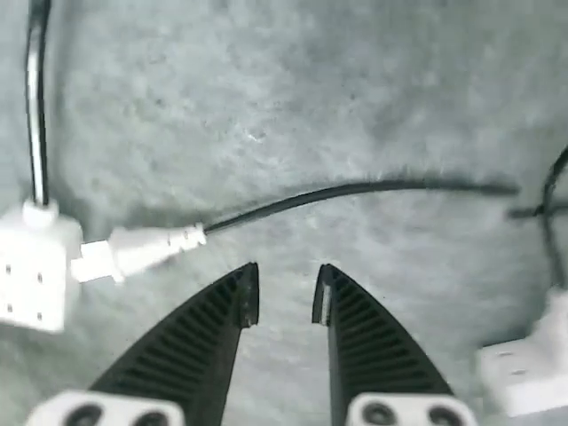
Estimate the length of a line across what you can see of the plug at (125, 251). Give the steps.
Real size ≈ 5.0 cm
Endpoints: (73, 276), (179, 227)
Size in the image = √((179 - 73)² + (276 - 227)²) = 117 px
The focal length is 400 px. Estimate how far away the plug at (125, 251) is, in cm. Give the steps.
Distance from the camera = focal length × real size / size in the image = 400 × 5.0 / 117 = 17.1 cm
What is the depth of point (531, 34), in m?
0.136
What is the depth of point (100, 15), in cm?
13.3
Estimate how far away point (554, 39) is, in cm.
13.7
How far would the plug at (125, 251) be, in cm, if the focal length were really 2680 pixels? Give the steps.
Distance from the camera = focal length × real size / size in the image = 2680 × 5.0 / 117 = 114.5 cm
